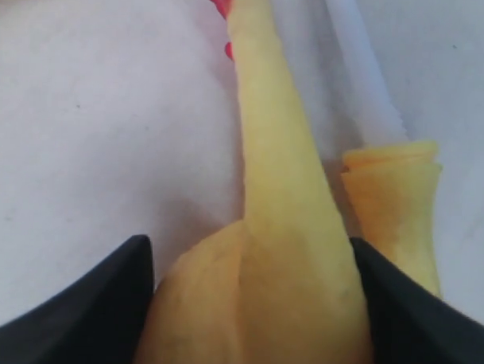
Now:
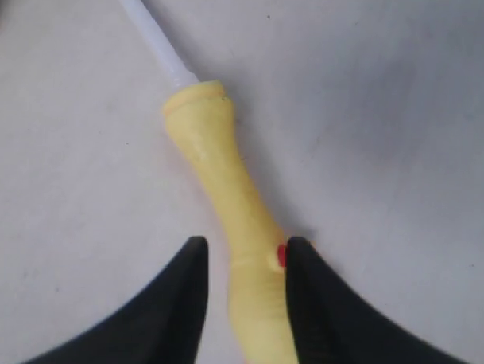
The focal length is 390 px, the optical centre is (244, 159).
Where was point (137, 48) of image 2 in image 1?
[289, 20]
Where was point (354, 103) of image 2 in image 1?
out of view
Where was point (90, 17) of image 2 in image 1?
out of view
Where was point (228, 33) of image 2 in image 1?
[397, 33]
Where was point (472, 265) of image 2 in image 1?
out of view
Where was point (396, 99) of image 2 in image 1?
out of view
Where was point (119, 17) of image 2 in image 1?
out of view
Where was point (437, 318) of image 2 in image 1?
out of view
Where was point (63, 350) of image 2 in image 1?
on the gripper
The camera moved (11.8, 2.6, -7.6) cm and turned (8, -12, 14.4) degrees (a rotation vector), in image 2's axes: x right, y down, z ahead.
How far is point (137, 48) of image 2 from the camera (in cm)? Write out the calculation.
In image 1: (289, 20)
Lens distortion: small
Without the rotation = (289, 20) rotated by (-8, 12, -14.4) degrees = (341, 58)
Parallax in x = 341 - 137 = 204 px
Pixels from centre = 341 - 244 = 97 px
Depth = (focal length * move right - pixels from centre * move ahead) / parallax = (390 * 11.8 - 97 * (-7.6)) / 204 = (4602 - (-737.2)) / 204 = 5339.2 / 204 = 26.2 cm
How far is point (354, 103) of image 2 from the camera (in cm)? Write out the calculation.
In image 1: out of view, so can't triangulate
Depth by eye: about 25.9 cm
